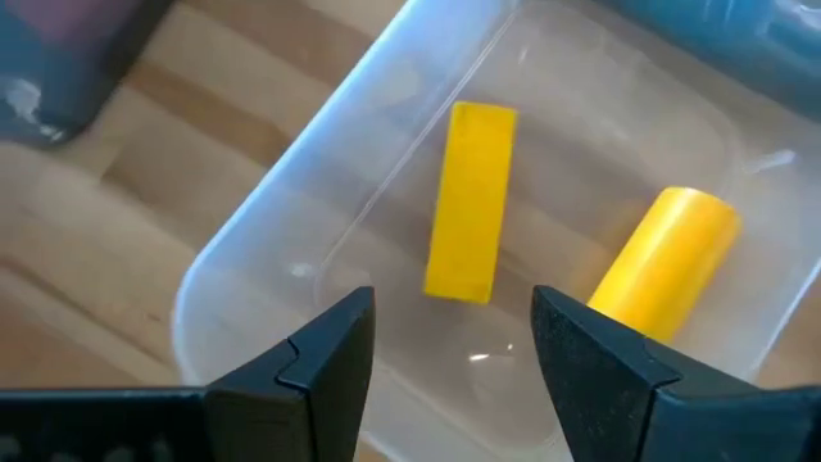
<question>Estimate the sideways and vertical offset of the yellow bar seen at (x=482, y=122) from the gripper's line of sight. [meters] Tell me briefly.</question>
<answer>About 0.014 m right and 0.039 m up.</answer>
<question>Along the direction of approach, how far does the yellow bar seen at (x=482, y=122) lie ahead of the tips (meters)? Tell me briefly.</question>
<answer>0.070 m more.</answer>
